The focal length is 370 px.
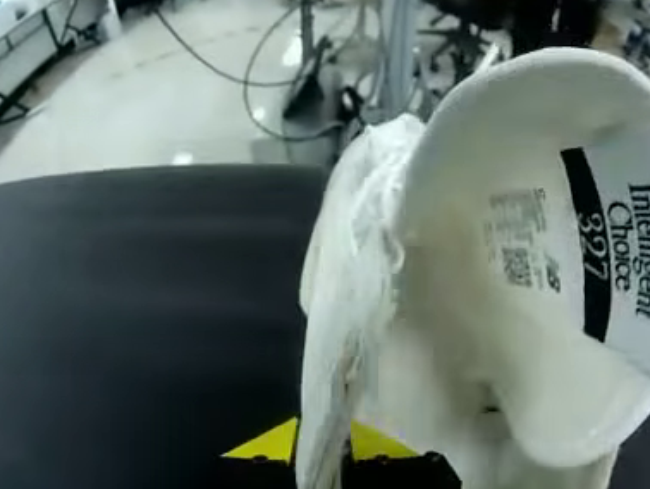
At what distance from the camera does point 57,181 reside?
0.269 metres

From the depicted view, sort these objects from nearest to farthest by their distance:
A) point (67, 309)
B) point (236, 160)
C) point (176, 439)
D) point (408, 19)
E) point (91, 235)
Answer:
point (176, 439) < point (67, 309) < point (91, 235) < point (408, 19) < point (236, 160)

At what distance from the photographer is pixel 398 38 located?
0.751 metres

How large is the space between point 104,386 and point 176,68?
7.751ft

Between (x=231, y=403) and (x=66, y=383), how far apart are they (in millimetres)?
108

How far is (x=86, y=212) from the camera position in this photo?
0.241 m

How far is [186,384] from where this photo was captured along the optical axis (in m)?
0.165

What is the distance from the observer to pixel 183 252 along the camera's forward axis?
21.3 cm

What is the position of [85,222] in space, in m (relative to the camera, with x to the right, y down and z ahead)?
(-0.183, -0.021, 0.234)

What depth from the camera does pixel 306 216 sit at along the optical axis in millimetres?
225

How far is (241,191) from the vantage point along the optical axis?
0.789ft

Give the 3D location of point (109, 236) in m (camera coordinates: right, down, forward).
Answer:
(-0.152, -0.009, 0.225)

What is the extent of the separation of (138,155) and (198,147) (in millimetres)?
305

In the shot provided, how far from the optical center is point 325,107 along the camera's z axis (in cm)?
101.6

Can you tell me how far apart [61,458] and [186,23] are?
3330 mm

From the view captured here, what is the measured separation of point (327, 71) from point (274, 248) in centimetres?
112.1

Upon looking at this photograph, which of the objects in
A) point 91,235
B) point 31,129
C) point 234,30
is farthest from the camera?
point 234,30

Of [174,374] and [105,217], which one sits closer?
[174,374]

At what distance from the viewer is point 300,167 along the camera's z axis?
0.252 m

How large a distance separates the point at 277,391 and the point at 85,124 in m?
2.227

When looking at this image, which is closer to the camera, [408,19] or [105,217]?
[105,217]

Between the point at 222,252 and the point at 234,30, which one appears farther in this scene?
the point at 234,30

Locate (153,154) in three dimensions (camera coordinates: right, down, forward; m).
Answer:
(-0.768, -0.424, 1.486)
